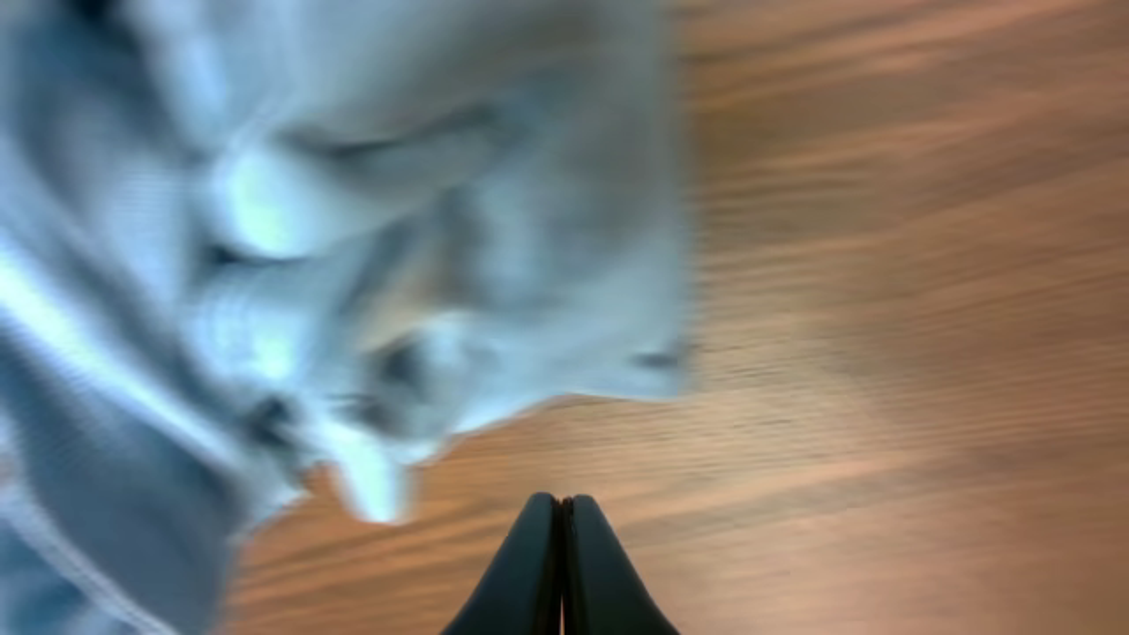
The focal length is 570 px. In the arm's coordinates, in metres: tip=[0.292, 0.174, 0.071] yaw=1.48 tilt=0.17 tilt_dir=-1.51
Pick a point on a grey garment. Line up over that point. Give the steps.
Grey garment: pixel (343, 223)
Spot straight below the gripper: (604, 329)
Offset right in the image ≈ -0.062 m
Offset up in the image ≈ 0.032 m
Image right, in the arm's axes = (cos(yaw), sin(yaw)) = (cos(1.48), sin(1.48)) = (0.091, 0.996)
Image up, in the arm's axes = (-sin(yaw), cos(yaw)) = (-0.996, 0.091)
Move = offset right × image right + offset up × image up = -0.062 × (0.091, 0.996) + 0.032 × (-0.996, 0.091) = (-0.038, -0.059) m
Goal = tip + move = (0.292, 0.174) + (-0.038, -0.059) = (0.254, 0.115) m
Distance to move = √((-0.038)² + (-0.059)²) = 0.070 m
Lined up already (within 0.02 m)? 0.070 ≥ 0.02, so no
